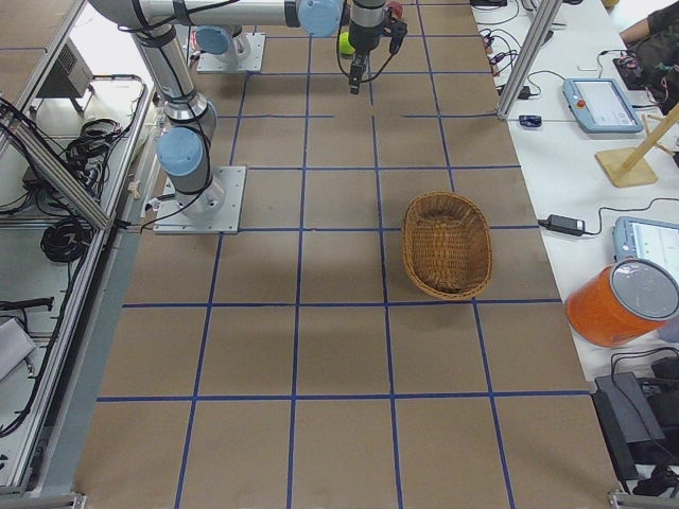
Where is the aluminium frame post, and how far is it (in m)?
(541, 25), 1.108 m
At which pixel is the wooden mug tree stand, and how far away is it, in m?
(626, 168), 1.370 m
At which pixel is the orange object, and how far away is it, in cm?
(625, 301), 91.9 cm
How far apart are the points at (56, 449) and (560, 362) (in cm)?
192.5
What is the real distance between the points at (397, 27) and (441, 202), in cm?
49.6
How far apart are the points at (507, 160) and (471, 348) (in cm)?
66.8
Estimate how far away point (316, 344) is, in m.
1.011
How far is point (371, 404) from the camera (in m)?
0.937
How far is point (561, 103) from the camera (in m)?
1.560
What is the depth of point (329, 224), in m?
1.191
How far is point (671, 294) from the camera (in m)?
0.933
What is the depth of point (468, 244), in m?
1.131
